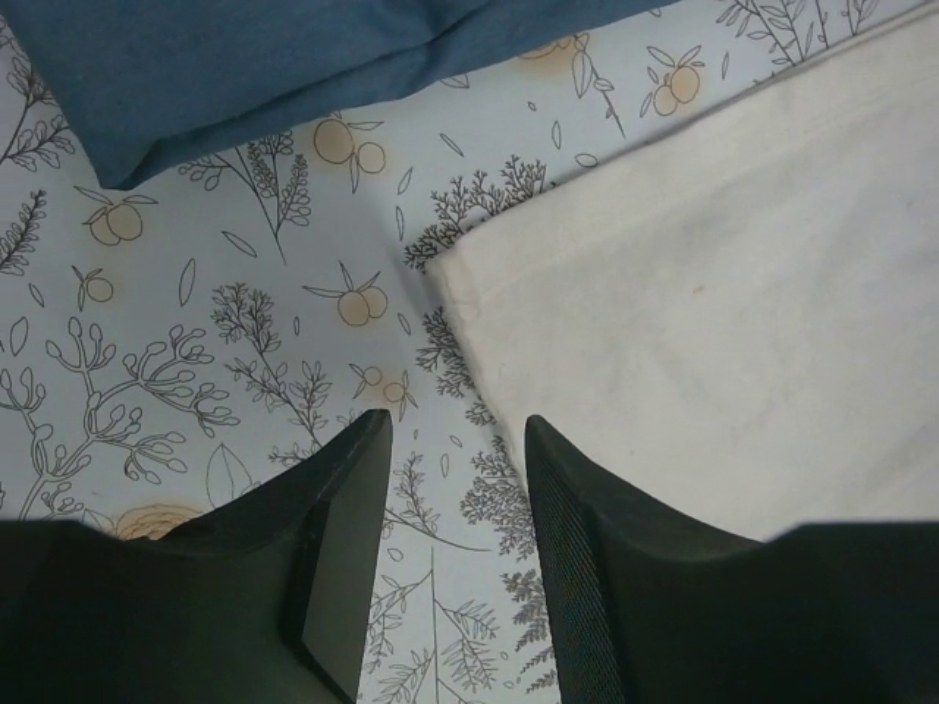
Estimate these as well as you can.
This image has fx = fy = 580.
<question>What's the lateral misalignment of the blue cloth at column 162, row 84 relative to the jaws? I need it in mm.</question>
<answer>Left by 63 millimetres</answer>
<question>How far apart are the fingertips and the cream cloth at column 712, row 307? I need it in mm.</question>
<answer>~109 millimetres</answer>
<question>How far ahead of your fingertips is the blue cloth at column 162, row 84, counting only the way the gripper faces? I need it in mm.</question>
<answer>~42 millimetres</answer>
